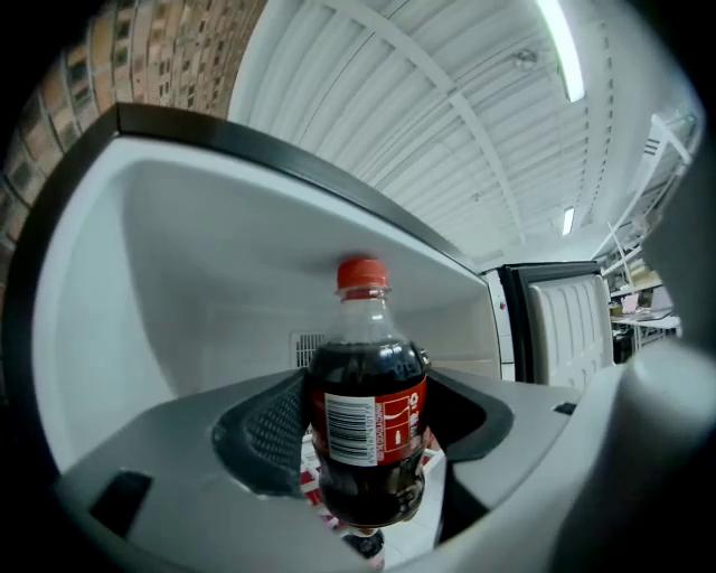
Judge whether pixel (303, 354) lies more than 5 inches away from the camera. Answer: Yes
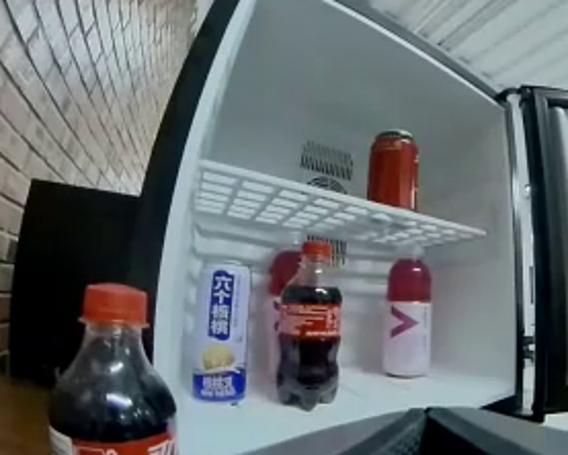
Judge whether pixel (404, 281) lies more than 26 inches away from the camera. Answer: No
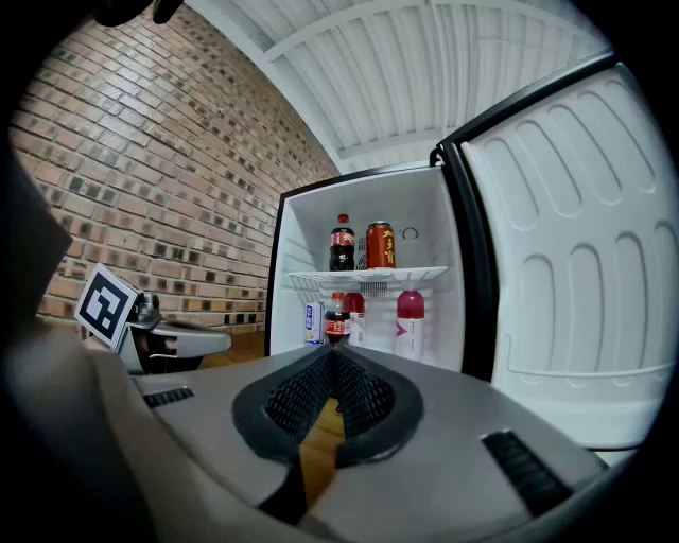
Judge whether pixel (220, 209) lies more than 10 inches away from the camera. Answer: Yes
